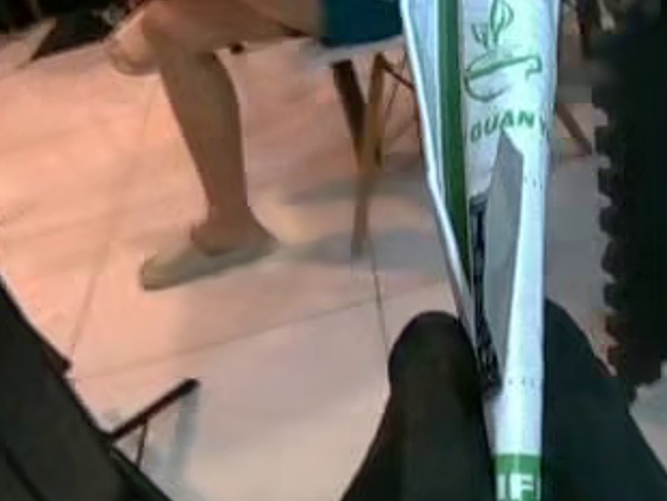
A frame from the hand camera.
How far does the point at <543, 18> sit from the point at <203, 140>?
A. 17.9 inches
B. 10.0 inches
C. 32.0 inches
D. 57.2 inches
Answer:
D. 57.2 inches
Which is the more faraway one, the point at <543, 18> or the point at <332, 41>?
A. the point at <543, 18>
B. the point at <332, 41>
Answer:
B. the point at <332, 41>
Tell me the distance from the viewpoint to the point at <629, 69>.
A. 16.7 inches
B. 32.8 inches
C. 8.5 inches
D. 4.3 inches
Answer:
B. 32.8 inches
